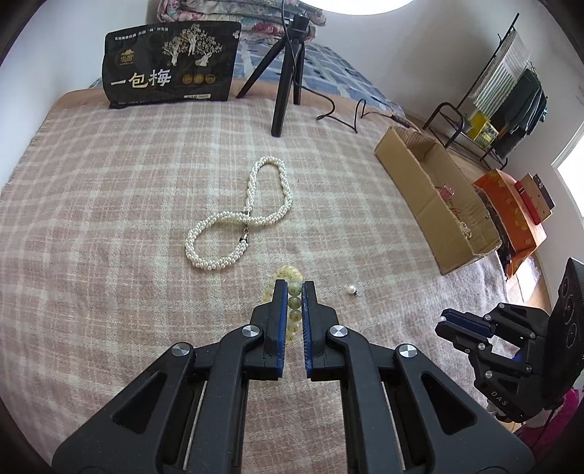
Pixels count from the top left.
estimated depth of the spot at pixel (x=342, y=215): 10 in
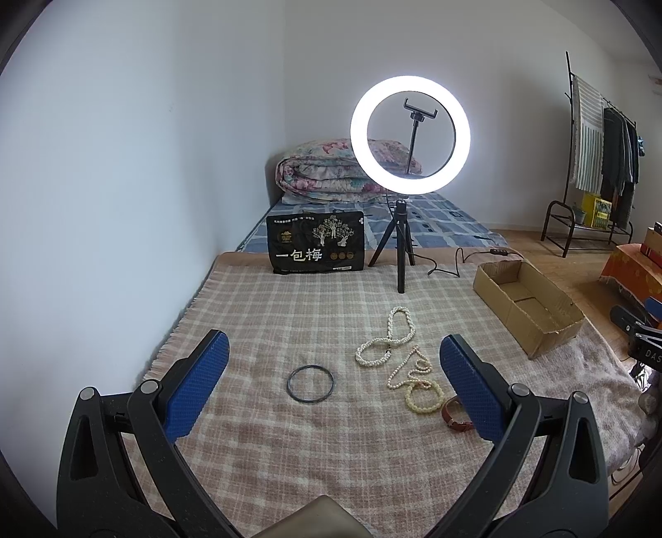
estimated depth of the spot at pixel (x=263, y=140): 44 in
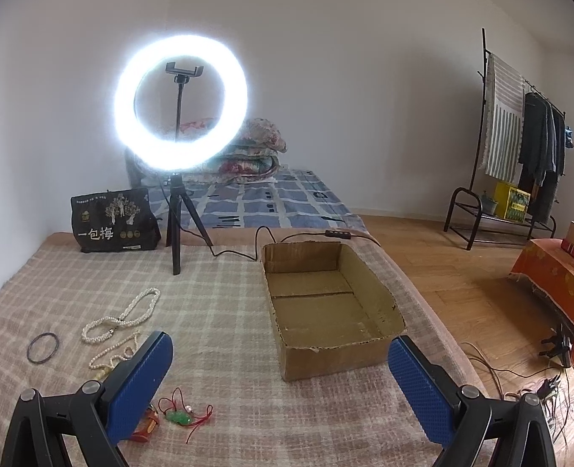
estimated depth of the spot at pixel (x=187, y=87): 55 in
